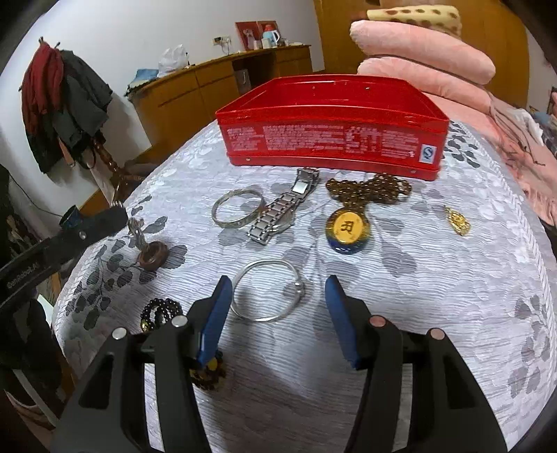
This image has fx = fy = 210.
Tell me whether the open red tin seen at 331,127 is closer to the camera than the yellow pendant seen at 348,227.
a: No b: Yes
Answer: a
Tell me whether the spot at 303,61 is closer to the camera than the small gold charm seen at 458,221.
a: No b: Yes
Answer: a
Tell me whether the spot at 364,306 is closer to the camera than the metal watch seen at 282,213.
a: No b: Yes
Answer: b
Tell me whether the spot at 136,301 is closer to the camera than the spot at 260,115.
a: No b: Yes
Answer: b
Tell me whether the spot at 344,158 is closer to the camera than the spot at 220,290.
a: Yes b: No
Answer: b
